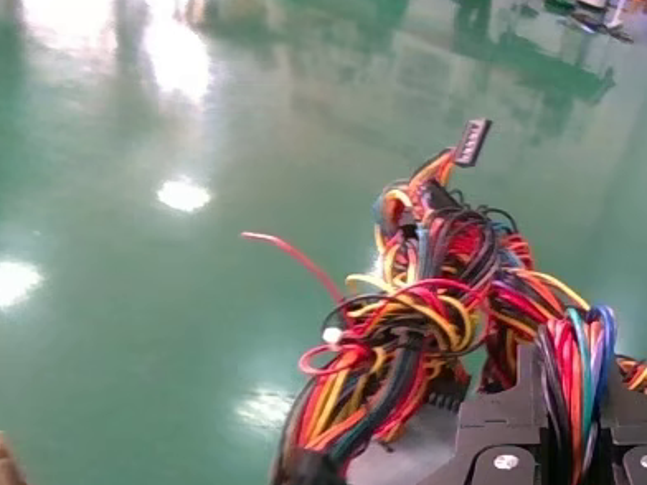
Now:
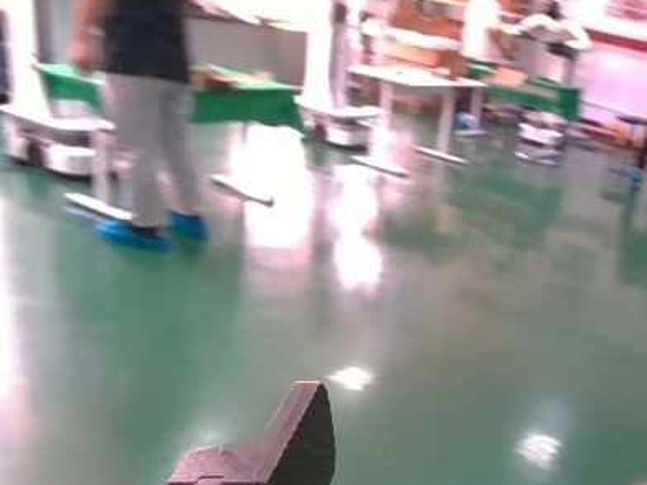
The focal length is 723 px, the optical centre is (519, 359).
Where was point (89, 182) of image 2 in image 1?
out of view
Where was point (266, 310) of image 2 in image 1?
[57, 101]
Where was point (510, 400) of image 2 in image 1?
[348, 208]
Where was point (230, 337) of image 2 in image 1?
[16, 131]
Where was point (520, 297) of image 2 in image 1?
[360, 102]
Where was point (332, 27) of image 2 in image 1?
out of view
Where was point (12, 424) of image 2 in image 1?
out of view
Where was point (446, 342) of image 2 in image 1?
[277, 146]
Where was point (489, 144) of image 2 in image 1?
out of view
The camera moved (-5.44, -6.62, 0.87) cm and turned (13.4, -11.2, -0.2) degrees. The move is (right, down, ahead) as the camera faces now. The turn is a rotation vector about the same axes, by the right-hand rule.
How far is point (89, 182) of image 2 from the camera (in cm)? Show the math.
Match in image 1: out of view, so can't triangulate
Depth by eye ≈ 356.2 cm
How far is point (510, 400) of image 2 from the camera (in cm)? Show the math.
Match in image 1: (348, 208)
Lens distortion: small
With the camera's turn undone = (348, 208) rotated by (-13.4, 11.2, 0.2) degrees = (495, 381)
Parallax in y = 381 - 400 = -19 px
Pixels from centre = 381 - 359 = 22 px
Depth = (focal length × move down - pixels from centre × move ahead) / parallax = (723 × (-6.62) - 22 × 0.87) / (-19) = (-4786.26 - 19.14) / (-19) = -4805.4 / (-19) = 252.9 cm
